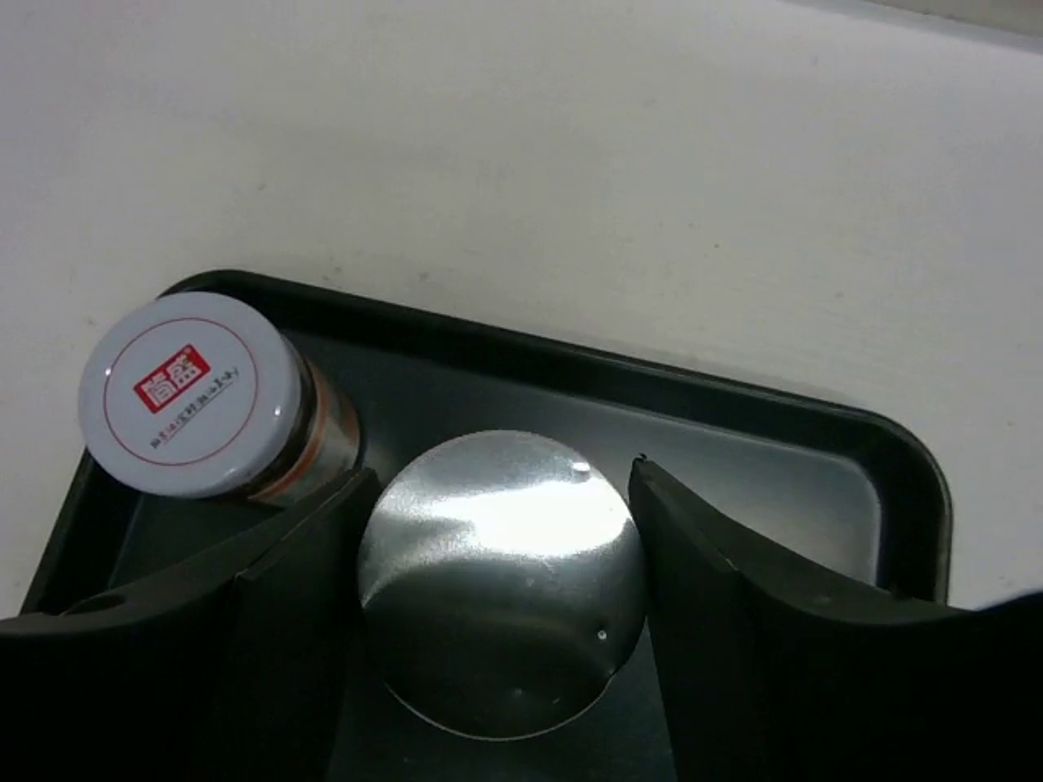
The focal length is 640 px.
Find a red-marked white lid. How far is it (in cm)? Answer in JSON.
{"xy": [189, 386], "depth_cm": 18.4}
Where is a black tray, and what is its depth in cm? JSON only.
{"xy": [835, 481], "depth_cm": 27.6}
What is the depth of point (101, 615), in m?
0.07
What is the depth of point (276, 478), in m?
0.20
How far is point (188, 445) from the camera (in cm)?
18.0
